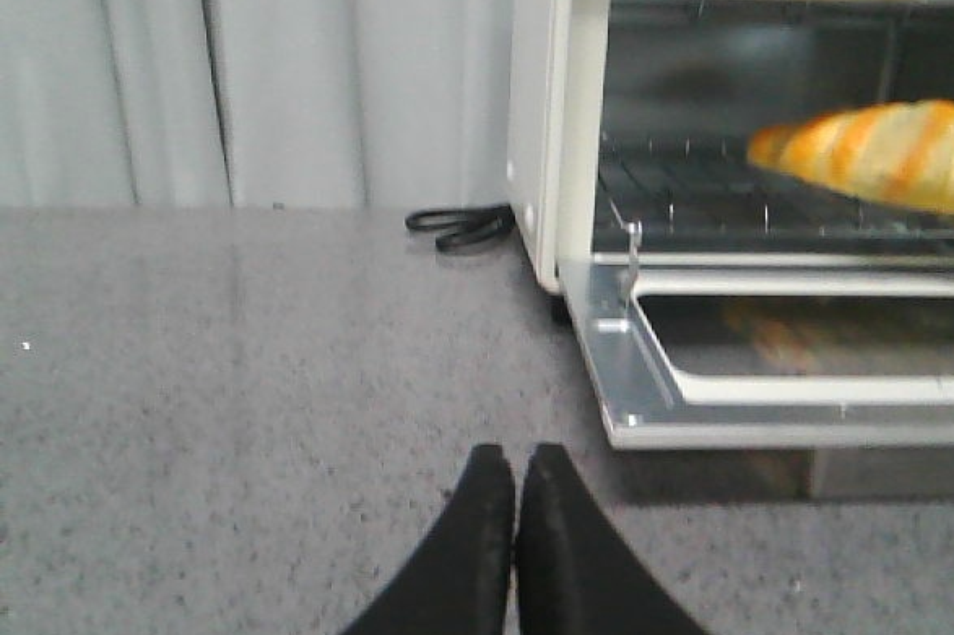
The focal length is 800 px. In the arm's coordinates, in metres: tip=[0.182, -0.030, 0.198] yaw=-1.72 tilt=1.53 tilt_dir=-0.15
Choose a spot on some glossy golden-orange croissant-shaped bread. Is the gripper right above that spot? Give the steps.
Glossy golden-orange croissant-shaped bread: at (922, 156)
Going straight down, the gripper lands: below the picture
Offset right in the picture ≈ 0.200 m
Offset up in the picture ≈ 0.287 m
Picture right, in the arm's axes = (cos(yaw), sin(yaw)) = (cos(-1.72), sin(-1.72)) = (-0.149, -0.989)
Picture up, in the arm's axes = (-sin(yaw), cos(yaw)) = (0.989, -0.149)
Move = offset right * picture right + offset up * picture up = 0.200 * (-0.149, -0.989) + 0.287 * (0.989, -0.149) = (0.254, -0.241) m
New position = tip + move = (0.182, -0.030) + (0.254, -0.241) = (0.436, -0.271) m
Distance to move = sqrt(0.254^2 + (-0.241)^2) = 0.350 m
Lined up (within 0.02 m)? 0.350 >= 0.02, so no
